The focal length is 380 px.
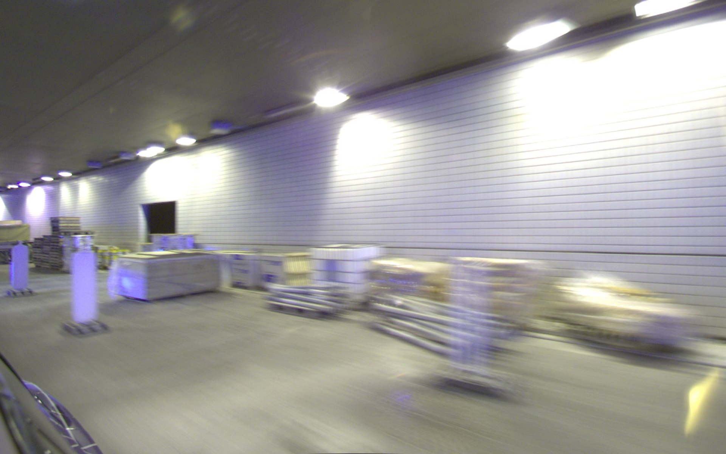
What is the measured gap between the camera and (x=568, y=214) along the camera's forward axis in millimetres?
5875

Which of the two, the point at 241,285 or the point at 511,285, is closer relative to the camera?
the point at 511,285

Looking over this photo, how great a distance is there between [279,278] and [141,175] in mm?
9967

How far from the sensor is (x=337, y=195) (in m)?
8.89

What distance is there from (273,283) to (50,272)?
11624 millimetres

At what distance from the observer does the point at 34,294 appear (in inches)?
369

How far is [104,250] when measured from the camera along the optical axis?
15790 millimetres

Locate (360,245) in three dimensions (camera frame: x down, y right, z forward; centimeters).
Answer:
(42, 6, 842)

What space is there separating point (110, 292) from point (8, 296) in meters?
2.08

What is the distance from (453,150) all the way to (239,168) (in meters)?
6.80

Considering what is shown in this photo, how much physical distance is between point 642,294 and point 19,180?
27944 mm

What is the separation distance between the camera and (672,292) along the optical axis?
5027mm

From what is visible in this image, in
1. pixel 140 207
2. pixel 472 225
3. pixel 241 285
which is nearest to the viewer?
pixel 472 225

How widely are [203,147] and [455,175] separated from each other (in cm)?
903

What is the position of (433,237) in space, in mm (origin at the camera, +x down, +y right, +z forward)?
(226, 1482, 7298)

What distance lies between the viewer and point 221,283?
9171mm

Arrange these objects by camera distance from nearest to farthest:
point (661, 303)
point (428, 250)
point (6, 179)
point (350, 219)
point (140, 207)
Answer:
point (661, 303)
point (428, 250)
point (350, 219)
point (140, 207)
point (6, 179)

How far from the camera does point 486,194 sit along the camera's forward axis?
6655mm

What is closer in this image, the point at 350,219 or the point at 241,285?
the point at 350,219

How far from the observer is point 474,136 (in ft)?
22.4

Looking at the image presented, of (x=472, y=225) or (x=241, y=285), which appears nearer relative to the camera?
(x=472, y=225)

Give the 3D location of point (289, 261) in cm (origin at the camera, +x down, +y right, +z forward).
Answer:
(81, -157, 872)

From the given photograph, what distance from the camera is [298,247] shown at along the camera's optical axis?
9596mm
